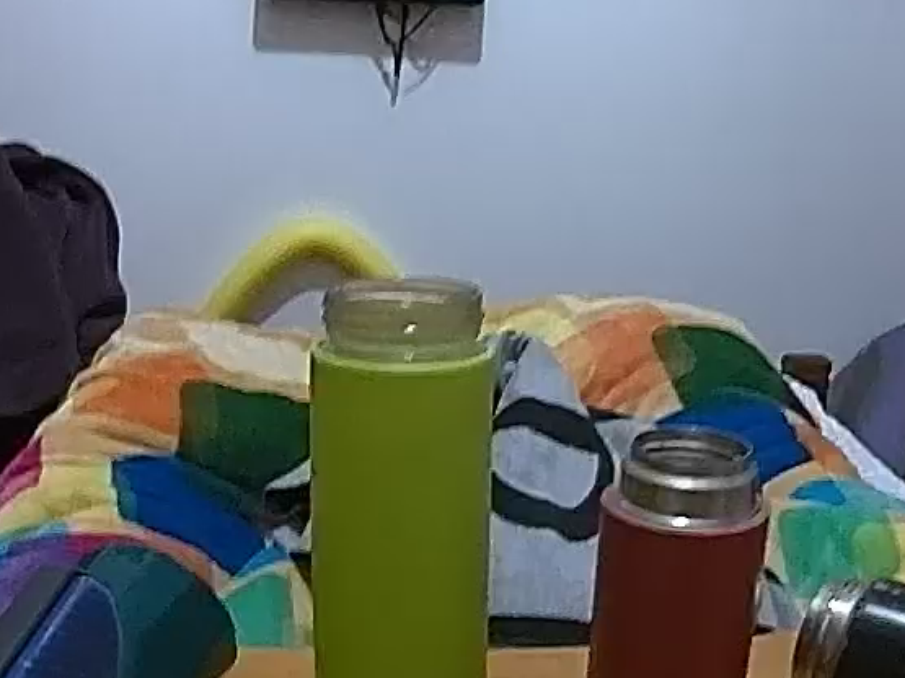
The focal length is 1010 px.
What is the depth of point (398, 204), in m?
1.872
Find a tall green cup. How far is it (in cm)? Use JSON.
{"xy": [403, 387], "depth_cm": 30.7}
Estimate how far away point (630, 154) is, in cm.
192.6
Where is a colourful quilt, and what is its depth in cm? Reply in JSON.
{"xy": [176, 445], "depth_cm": 82.9}
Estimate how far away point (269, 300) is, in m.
1.847
